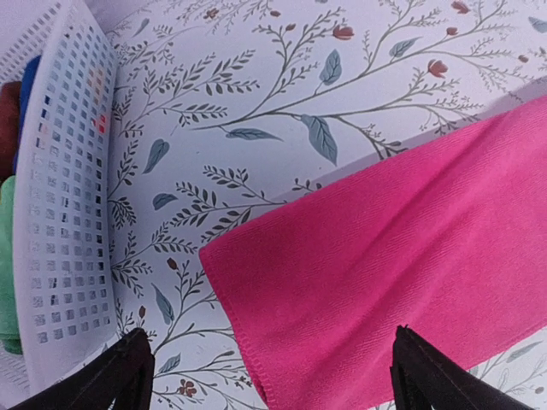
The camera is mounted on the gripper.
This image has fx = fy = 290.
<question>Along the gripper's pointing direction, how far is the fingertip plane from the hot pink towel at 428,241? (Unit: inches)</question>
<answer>2.3 inches</answer>
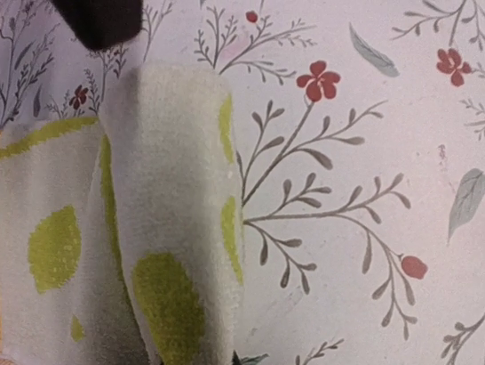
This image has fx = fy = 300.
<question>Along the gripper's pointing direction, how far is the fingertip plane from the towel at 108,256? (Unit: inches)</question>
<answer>0.8 inches</answer>
